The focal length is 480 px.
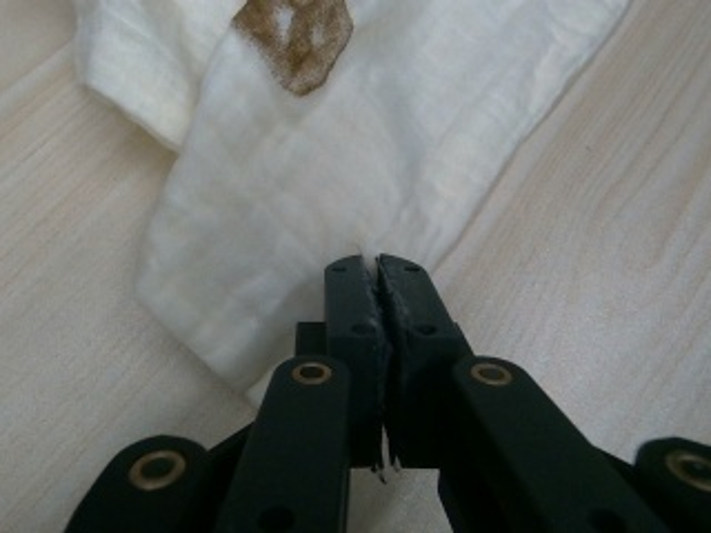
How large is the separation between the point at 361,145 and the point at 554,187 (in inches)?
2.11

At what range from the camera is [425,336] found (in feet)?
0.246

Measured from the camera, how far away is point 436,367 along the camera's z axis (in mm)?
76

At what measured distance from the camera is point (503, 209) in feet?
0.424

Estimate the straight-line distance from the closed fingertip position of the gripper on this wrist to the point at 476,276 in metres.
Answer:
0.029

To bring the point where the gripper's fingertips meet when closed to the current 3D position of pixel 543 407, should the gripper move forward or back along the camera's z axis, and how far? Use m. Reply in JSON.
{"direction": "back", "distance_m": 0.050}

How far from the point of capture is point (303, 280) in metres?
0.099

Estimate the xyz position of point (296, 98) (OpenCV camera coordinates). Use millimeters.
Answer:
(-16, -45, 130)

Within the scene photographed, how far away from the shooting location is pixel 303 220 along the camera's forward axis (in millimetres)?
112

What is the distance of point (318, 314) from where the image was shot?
3.84 inches

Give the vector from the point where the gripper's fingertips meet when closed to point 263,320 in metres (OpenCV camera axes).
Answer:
(-0.022, 0.004, -0.015)

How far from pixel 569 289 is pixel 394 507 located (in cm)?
6.8

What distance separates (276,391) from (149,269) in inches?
2.48

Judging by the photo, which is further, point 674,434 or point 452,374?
point 674,434

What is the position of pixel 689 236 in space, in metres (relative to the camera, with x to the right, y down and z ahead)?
(0.089, -0.008, 0.133)

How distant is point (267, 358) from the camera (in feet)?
0.334

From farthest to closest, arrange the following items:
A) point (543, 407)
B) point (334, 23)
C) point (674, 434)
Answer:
1. point (334, 23)
2. point (674, 434)
3. point (543, 407)

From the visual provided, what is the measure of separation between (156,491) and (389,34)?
13.3 centimetres

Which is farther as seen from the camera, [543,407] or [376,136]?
[376,136]

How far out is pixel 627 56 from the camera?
0.491 feet

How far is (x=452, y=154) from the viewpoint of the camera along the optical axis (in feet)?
0.434

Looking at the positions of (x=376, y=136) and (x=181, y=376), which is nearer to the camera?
(x=181, y=376)

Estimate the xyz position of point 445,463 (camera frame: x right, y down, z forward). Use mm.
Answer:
(14, 31, 77)

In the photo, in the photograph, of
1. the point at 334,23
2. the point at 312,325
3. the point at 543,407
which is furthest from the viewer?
the point at 334,23

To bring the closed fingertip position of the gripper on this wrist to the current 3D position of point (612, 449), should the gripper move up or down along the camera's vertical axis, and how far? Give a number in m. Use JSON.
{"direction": "down", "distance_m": 0.035}

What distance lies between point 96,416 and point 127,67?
9.1 cm

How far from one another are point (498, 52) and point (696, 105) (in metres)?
0.060
